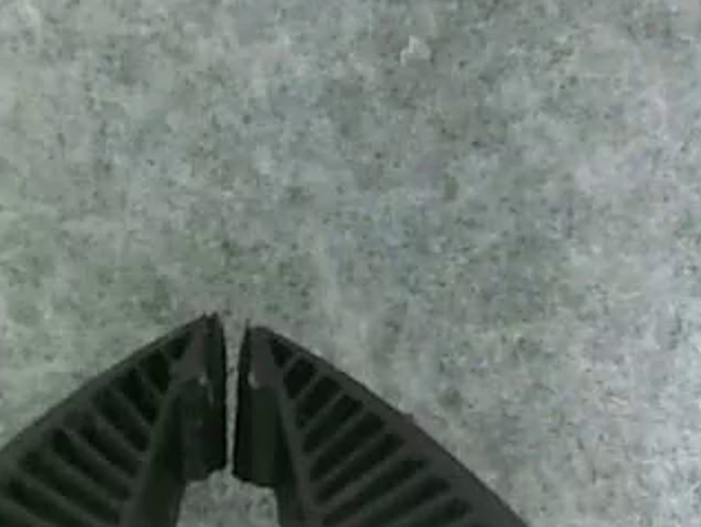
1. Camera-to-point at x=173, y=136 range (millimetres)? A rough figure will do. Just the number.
127
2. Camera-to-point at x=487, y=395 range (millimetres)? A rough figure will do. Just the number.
140
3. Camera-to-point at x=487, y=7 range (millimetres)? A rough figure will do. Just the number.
139
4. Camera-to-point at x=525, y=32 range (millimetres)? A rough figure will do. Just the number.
140
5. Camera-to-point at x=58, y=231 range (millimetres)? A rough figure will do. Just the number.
123
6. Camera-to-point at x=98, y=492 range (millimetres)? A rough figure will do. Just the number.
97
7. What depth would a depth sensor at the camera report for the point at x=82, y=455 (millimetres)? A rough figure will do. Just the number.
102
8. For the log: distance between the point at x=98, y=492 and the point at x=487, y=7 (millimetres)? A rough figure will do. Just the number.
84
